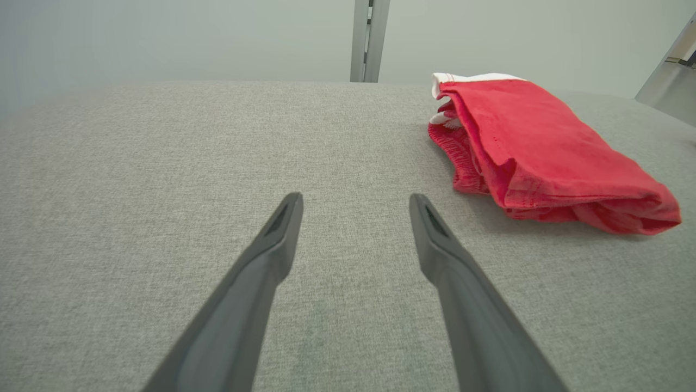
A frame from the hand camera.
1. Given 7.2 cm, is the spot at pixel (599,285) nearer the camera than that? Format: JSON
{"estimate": false}
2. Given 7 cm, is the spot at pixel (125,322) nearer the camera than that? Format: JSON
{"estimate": false}
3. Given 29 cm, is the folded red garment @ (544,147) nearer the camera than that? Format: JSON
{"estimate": true}
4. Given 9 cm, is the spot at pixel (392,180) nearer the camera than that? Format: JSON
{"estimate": false}
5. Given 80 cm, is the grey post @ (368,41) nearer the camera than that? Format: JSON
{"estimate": true}
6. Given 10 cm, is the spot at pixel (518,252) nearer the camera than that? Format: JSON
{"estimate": false}
